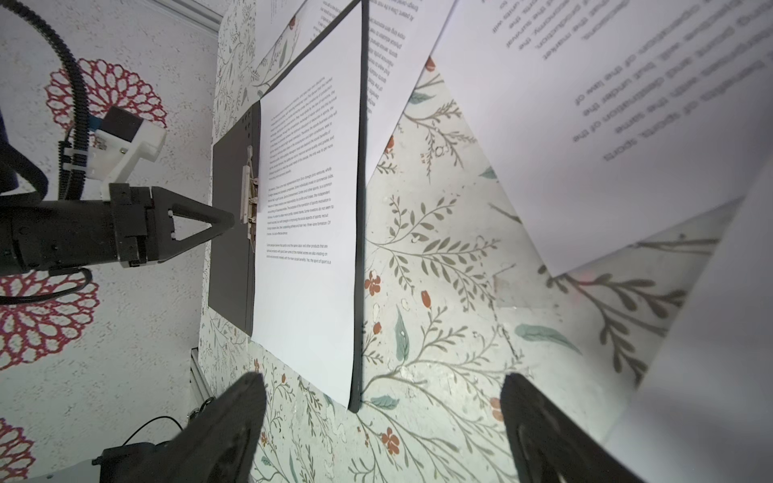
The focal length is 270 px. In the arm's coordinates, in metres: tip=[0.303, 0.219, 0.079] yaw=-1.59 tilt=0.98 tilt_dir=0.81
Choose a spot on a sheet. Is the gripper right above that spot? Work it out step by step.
Sheet: pixel (616, 98)
Spot straight below the gripper: (473, 351)
Gap right in the image: about 0.064 m
Gap up in the image: about 0.098 m
Image right, in the arm's axes = (cos(yaw), sin(yaw)) = (cos(-1.59), sin(-1.59)) = (-0.019, -1.000)
Image up, in the arm's axes = (-sin(yaw), cos(yaw)) = (1.000, -0.019)
Move = gap right * image right + gap up * image up = 0.064 * (-0.019, -1.000) + 0.098 * (1.000, -0.019) = (0.097, -0.066) m
Goal = tip + move = (0.303, 0.219) + (0.097, -0.066) = (0.400, 0.153) m
Length of the move = sqrt(0.097^2 + (-0.066)^2) = 0.117 m
Lined up (within 0.02 m)? 0.117 >= 0.02, so no
